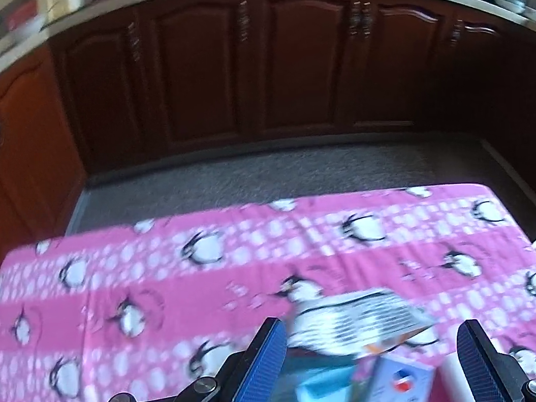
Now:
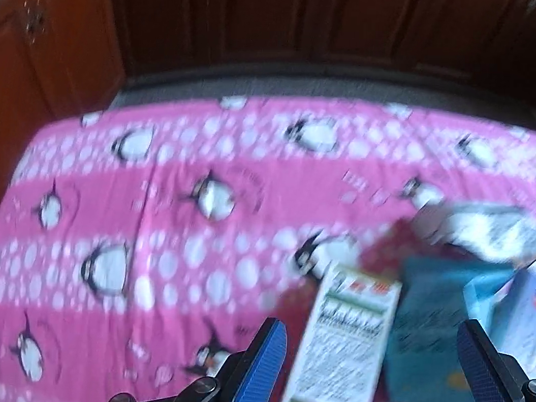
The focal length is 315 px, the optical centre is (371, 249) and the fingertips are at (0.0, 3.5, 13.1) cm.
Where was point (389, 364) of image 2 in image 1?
out of view
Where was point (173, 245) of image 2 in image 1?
[106, 359]
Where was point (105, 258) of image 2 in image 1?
[64, 370]
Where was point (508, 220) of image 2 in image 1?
[365, 307]
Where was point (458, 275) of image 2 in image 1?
[299, 375]
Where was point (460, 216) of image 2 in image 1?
[306, 317]
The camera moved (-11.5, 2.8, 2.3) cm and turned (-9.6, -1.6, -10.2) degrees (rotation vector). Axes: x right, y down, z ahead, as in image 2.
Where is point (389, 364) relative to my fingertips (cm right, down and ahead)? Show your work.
In image 1: out of view, so can't triangulate
Depth by eye ≈ 19.1 cm
Right of the camera ≈ 1.1 cm
Down from the camera ≈ 7.3 cm
From the fingertips = (right, down, depth) - fingertips = (1.1, 7.3, 19.1) - (0.0, 3.5, 13.1) = (1.1, 3.8, 6.0) cm
Would closing now pinch that exact spot? no
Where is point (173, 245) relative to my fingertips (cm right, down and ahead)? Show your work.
In image 1: (106, 359)
Lens distortion: too large to triangulate
Depth by eye ≈ 21.1 cm
Right of the camera ≈ -15.6 cm
Down from the camera ≈ -0.3 cm
From the fingertips = (right, down, depth) - fingertips = (-15.6, -0.3, 21.1) - (0.0, 3.5, 13.1) = (-15.6, -3.8, 8.0) cm
Would closing now pinch that exact spot? no
